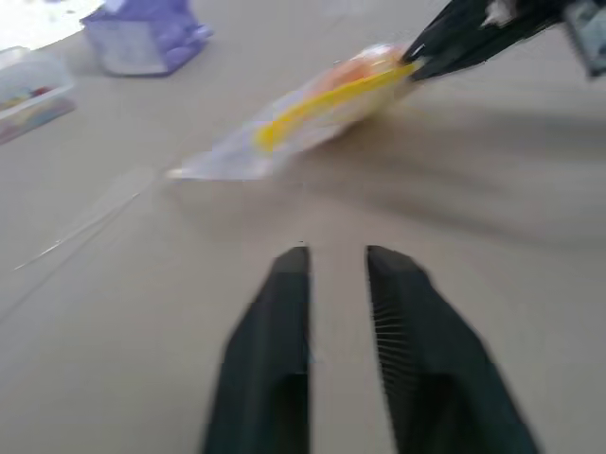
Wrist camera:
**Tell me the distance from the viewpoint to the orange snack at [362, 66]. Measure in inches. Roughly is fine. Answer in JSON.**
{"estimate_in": 9}

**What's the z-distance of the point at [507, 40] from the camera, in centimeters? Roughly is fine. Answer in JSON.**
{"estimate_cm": 20}

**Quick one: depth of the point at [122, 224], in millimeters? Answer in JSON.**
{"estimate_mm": 242}

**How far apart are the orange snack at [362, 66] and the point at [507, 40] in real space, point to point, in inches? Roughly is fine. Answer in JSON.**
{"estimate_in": 3}

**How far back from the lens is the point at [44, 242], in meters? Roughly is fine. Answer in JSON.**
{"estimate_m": 0.24}

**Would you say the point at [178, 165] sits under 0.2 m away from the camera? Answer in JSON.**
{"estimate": false}

